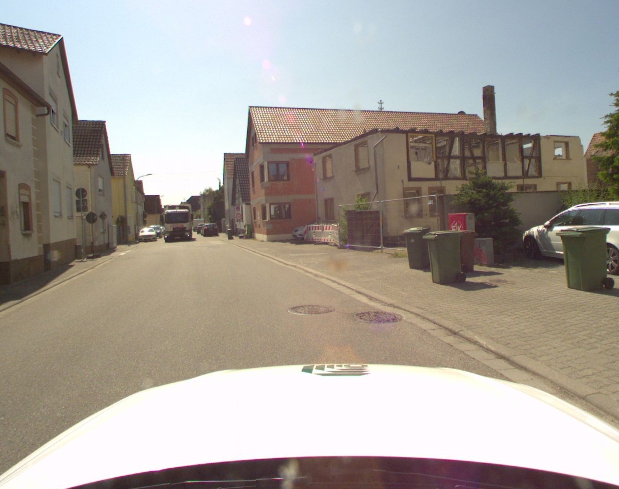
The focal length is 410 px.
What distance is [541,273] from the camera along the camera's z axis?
849 cm

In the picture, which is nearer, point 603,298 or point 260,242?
point 603,298

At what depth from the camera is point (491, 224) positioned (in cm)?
1165

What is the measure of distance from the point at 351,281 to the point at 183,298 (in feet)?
12.1

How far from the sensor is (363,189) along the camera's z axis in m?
20.1

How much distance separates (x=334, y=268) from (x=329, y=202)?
1371 centimetres

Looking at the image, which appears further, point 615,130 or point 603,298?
point 615,130

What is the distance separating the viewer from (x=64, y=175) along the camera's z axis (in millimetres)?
19440

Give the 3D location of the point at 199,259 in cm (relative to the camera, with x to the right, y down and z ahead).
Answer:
(-456, 56, 1746)

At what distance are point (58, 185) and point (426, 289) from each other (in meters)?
17.3

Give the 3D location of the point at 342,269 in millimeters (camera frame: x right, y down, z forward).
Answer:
(988, 693, 11850)

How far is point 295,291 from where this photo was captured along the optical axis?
853 centimetres

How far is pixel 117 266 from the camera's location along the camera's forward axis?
16.7 metres

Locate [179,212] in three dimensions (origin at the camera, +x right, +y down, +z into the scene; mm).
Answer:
(-12305, -3107, 39424)

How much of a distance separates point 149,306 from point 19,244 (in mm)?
8347

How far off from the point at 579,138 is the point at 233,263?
2145 centimetres

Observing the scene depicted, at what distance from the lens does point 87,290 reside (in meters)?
10.2

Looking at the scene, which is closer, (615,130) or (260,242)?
(615,130)

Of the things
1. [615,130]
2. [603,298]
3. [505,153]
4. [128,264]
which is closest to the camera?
[603,298]

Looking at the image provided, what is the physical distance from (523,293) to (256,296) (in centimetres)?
479

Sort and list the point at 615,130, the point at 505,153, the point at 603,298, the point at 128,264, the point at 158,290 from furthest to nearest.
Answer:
1. the point at 505,153
2. the point at 128,264
3. the point at 615,130
4. the point at 158,290
5. the point at 603,298

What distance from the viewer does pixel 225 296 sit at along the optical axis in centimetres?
796

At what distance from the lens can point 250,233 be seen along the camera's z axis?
3572 cm
